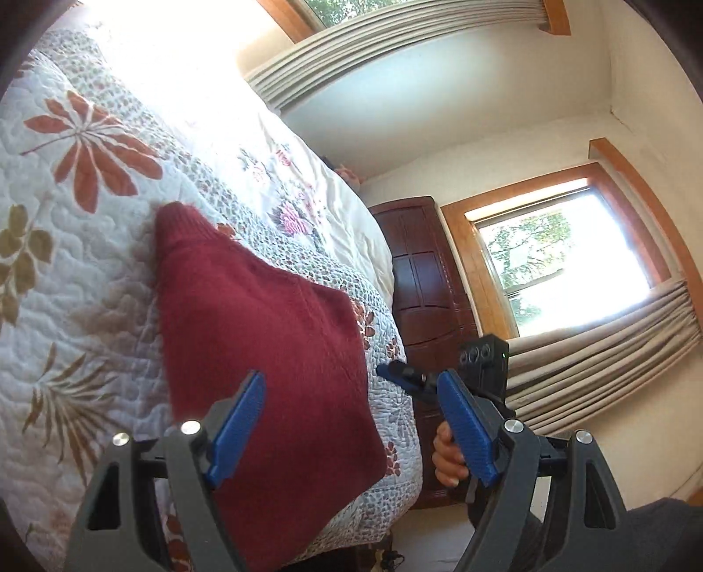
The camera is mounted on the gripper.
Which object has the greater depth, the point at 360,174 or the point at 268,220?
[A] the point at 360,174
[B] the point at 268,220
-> A
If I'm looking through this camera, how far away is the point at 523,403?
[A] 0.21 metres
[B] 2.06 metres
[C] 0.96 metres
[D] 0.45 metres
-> C
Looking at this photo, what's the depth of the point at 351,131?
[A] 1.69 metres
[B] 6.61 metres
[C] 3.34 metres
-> A
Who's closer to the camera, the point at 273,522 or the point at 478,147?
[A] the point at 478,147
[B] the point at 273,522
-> B
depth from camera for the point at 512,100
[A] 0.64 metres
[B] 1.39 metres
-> B
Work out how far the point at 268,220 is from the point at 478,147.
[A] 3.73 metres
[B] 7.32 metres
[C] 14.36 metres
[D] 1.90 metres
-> D
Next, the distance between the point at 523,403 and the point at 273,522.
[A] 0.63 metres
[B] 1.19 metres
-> B
